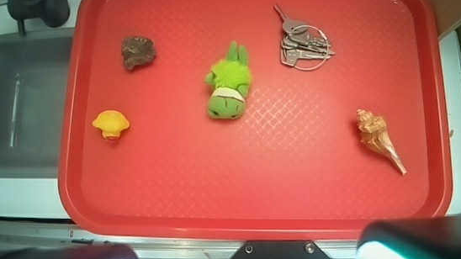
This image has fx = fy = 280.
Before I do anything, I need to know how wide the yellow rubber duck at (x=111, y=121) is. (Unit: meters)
0.028
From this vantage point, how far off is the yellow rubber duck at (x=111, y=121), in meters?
0.274
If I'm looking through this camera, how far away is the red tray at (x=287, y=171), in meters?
0.291
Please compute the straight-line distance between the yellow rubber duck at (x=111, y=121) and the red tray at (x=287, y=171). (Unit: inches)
7.3
